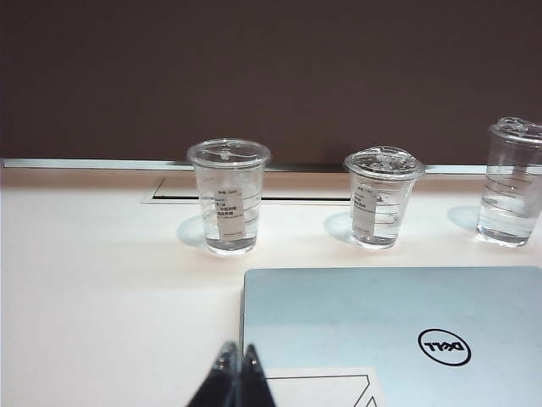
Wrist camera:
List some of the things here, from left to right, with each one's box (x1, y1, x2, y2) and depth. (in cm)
- clear plastic cup: [187, 138, 270, 254], 42.0 cm
- silver laptop: [241, 266, 542, 407], 32.7 cm
- clear plastic cup: [344, 146, 424, 248], 43.9 cm
- clear plastic cup: [477, 117, 542, 247], 49.2 cm

